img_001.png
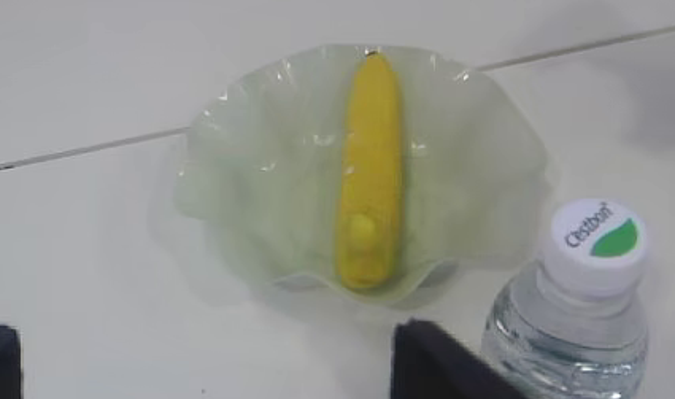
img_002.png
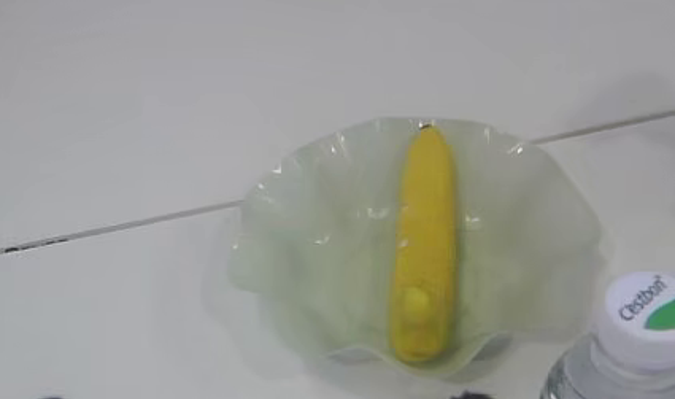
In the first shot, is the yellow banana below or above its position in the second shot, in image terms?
above

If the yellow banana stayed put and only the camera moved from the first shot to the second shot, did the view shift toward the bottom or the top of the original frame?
the top

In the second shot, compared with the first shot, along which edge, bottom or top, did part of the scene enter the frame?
top

